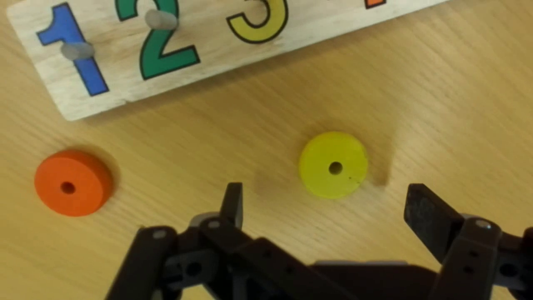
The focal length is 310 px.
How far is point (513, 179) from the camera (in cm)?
17.6
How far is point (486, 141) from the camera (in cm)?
16.8
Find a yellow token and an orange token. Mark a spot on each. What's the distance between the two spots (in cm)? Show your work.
Yellow token: pixel (333, 164), depth ≈ 16.4 cm
Orange token: pixel (73, 183), depth ≈ 16.2 cm
Offset across the image ≈ 13.8 cm
Depth offset = 16.4 − 16.2 = 0.2 cm
Straight-line distance = √(offset across the image² + depth offset²) = √(13.8² + 0.2²) = 13.8 cm
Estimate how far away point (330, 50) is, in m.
0.151
